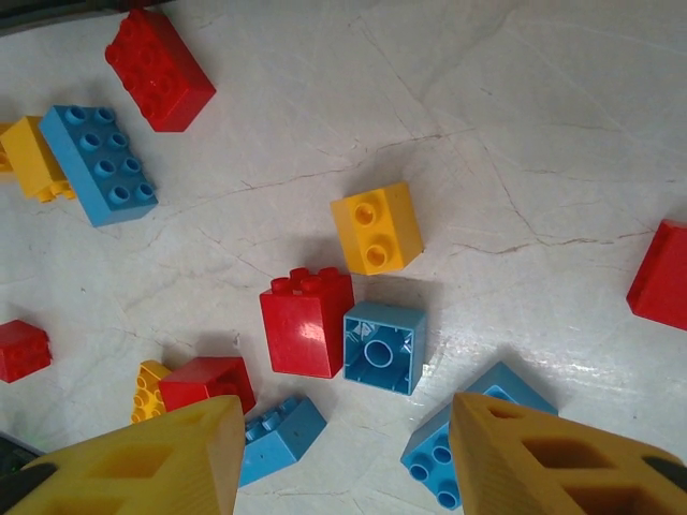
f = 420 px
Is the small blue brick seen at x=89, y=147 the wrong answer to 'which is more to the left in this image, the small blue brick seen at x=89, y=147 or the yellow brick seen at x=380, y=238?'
no

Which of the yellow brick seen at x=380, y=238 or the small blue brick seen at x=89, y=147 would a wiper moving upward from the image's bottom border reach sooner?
the yellow brick

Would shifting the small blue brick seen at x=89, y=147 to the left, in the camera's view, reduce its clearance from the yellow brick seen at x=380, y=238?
no

